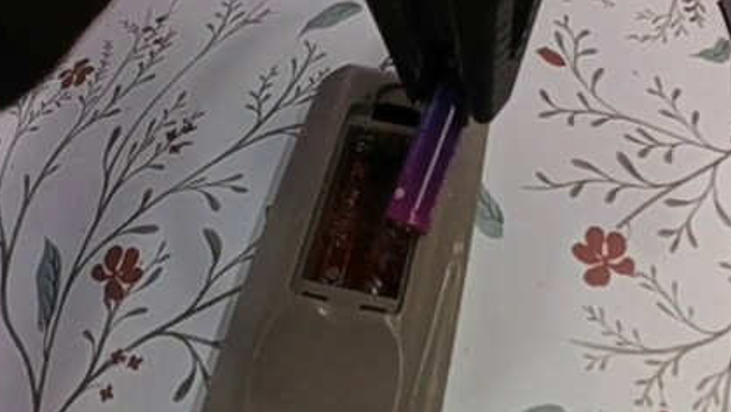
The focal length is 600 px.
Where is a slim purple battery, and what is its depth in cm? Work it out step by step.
Pixel: (433, 151)
Edge pixels: (407, 225), (453, 88)
Size in pixels = √((453 - 407)² + (225 - 88)²) = 145 px
Actual size ≈ 3.1 cm
Depth = focal length × actual size / size in pixels = 600 × 3.1 / 145 = 12.8 cm
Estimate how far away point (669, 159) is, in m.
0.173
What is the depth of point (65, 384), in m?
0.134
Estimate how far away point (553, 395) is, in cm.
13.8
